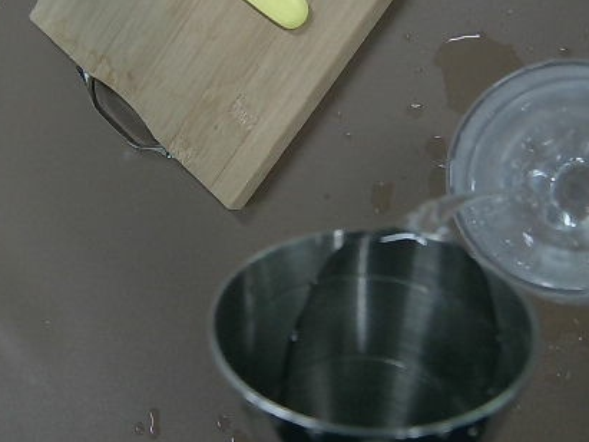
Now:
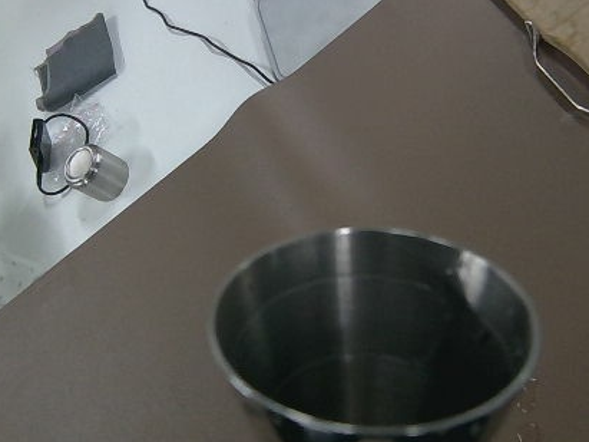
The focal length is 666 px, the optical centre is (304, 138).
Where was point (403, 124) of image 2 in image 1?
[11, 190]
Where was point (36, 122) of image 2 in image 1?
out of view
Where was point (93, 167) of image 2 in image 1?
out of view
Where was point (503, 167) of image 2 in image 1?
[95, 214]
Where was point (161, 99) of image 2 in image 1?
out of view
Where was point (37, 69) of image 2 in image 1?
out of view
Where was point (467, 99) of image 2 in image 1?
[55, 152]
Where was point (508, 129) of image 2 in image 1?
[91, 175]
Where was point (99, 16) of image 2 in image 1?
out of view
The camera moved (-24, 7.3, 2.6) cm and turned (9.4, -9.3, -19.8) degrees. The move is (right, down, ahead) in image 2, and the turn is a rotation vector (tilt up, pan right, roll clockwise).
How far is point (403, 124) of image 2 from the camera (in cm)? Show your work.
Same point in image 1: (11, 190)
Lens distortion: small
With the camera's turn undone = (11, 190) rotated by (-9.4, 9.3, 19.8) degrees = (109, 213)
Parallax in x = 109 - 403 = -294 px
Pixels from centre = 109 - 304 = -195 px
Depth = (focal length · move right - pixels from centre · move ahead) / parallax = (666 · (-24) - (-195) · 2.6) / (-294) = (-15984 - (-507)) / (-294) = -15477 / (-294) = 52.6 cm
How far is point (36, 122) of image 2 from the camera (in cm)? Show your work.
Same point in image 1: out of view, so can't triangulate
Estimated depth ≈ 83.6 cm
